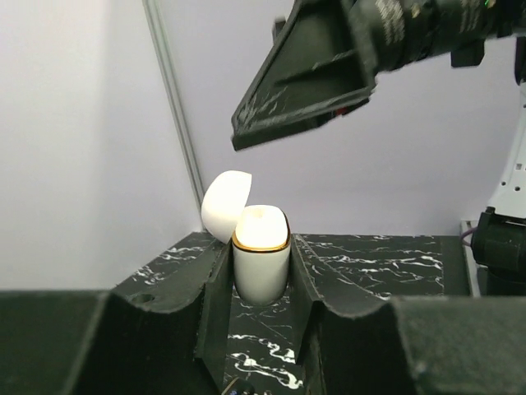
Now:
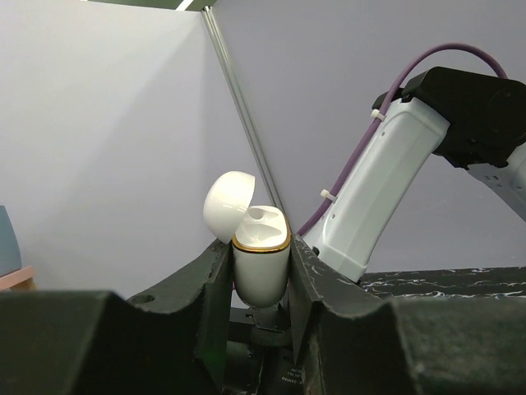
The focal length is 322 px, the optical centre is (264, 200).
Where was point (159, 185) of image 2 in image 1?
[38, 109]
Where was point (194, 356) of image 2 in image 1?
on the gripper
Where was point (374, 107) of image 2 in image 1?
moved
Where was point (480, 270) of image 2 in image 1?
[381, 237]
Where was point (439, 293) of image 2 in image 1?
[344, 257]
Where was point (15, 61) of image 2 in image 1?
out of view
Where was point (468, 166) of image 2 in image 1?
moved
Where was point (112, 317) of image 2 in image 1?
on the gripper
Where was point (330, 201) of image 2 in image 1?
moved
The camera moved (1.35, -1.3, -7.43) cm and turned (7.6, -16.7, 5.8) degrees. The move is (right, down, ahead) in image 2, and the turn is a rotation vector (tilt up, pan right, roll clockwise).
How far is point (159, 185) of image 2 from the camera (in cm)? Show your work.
In image 1: (38, 109)
Lens distortion: small
With the camera's turn undone = (38, 109) rotated by (-7.6, 16.7, -5.8) degrees = (156, 178)
Shift in y = 178 - 185 = -7 px, too small to triangulate
Estimated depth ≈ 82.6 cm
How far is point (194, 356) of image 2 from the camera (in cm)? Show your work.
In image 1: it moves with the camera, so can't triangulate
Estimated depth ≈ 6.2 cm
